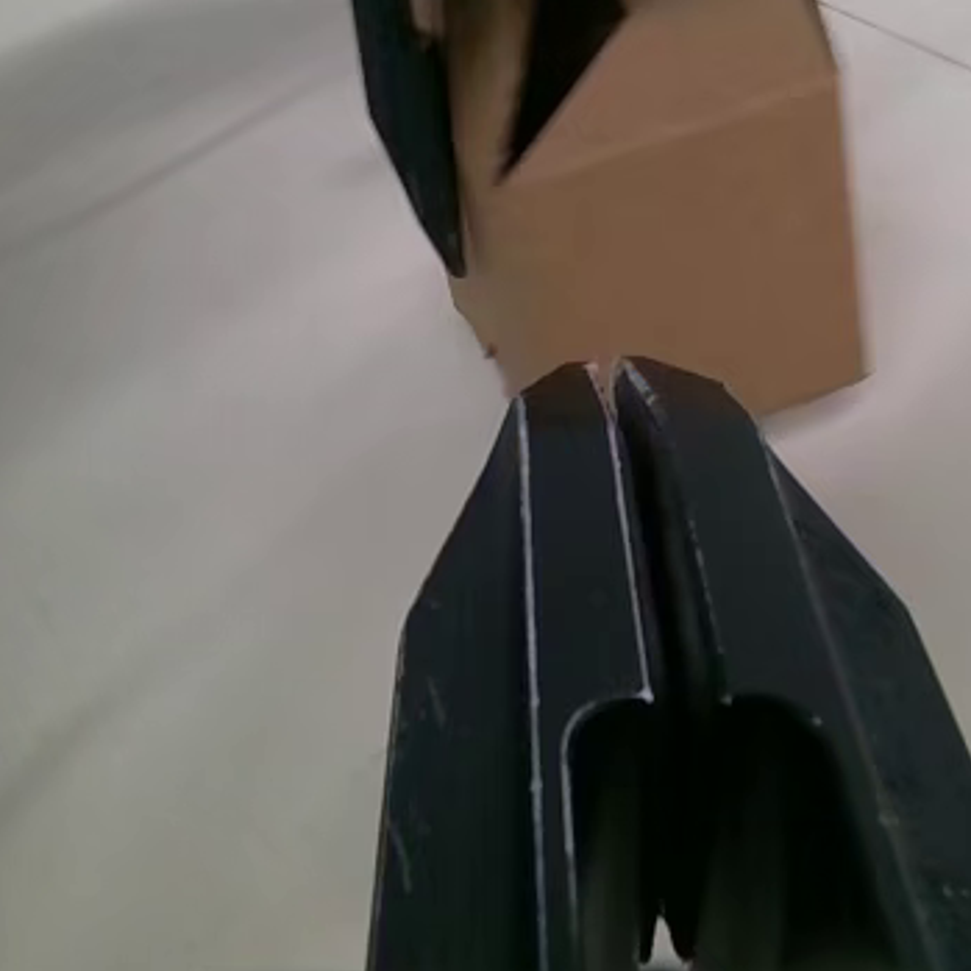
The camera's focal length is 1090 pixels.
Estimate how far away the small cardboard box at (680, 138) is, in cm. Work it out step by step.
Physical span ≈ 6.2 cm
Edge pixels: (457, 148), (837, 132)
Span in the image = √((837 − 457)² + (148 − 132)²) = 380 px
Distance = focal length × physical span / span in the image = 1090 × 6.2 / 380 = 17.8 cm
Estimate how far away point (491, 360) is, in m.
0.231
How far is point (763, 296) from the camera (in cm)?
18.5
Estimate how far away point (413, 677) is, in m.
0.063
